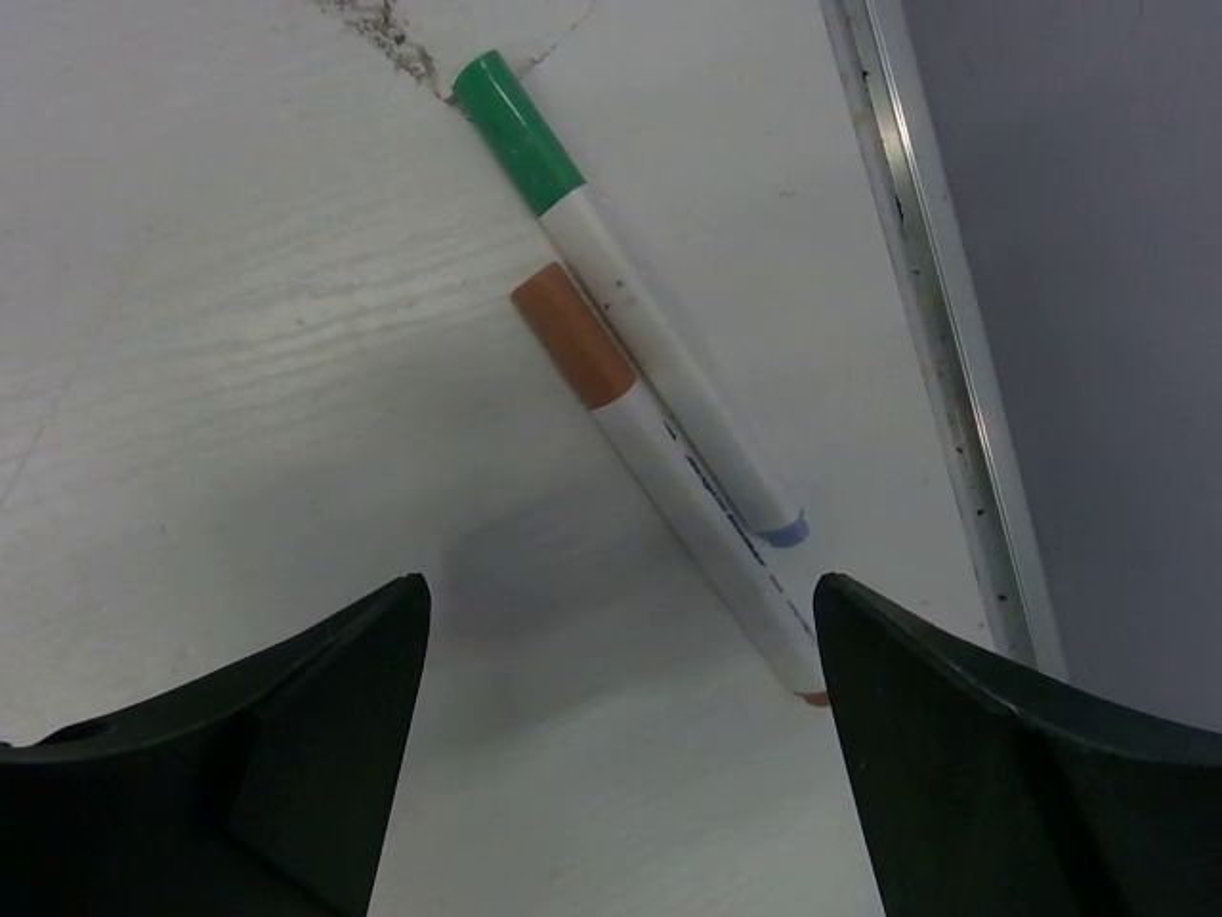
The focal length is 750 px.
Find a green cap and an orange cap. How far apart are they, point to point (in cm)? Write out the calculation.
Green cap: at (520, 130), depth ≈ 15.1 cm
Orange cap: at (575, 335), depth ≈ 15.9 cm
Gap in the image plane ≈ 4.1 cm
Depth gap = 15.9 - 15.1 = 0.8 cm
Distance = sqrt(gap in the image plane^2 + depth gap^2) = sqrt(4.1^2 + 0.8^2) = 4.2 cm
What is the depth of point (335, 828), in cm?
10.1
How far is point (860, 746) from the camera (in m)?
0.121
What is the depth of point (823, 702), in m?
0.192
